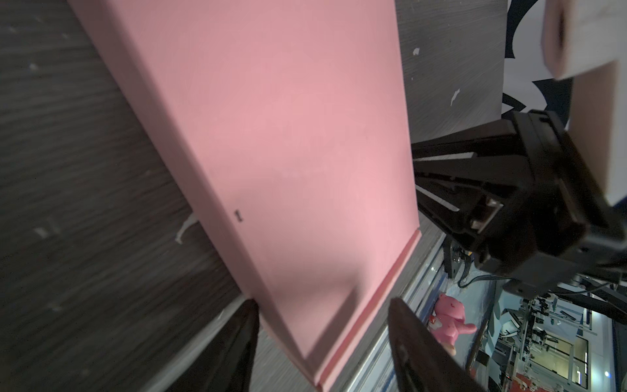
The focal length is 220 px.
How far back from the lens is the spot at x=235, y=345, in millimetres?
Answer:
72 millimetres
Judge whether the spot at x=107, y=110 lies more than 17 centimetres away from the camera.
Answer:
no
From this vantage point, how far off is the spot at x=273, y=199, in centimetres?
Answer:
7.1 centimetres
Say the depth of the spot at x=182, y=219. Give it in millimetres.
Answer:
86 millimetres
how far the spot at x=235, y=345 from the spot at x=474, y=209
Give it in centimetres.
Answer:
14.8 centimetres
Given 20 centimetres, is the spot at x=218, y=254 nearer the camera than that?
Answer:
yes
